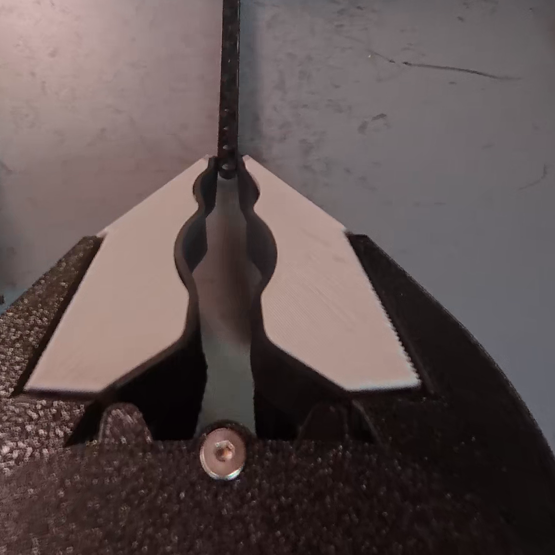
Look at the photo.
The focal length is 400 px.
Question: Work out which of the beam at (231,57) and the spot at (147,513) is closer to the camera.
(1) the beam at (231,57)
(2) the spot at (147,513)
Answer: 2

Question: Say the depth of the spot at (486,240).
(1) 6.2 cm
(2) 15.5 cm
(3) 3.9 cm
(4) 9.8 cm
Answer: 2

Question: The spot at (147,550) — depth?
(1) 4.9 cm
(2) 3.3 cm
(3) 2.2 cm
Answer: 1

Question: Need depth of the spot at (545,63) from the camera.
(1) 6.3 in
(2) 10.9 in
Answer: 1

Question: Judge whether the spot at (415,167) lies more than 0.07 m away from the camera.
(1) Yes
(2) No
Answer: 1

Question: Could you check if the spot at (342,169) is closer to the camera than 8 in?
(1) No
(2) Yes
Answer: 2

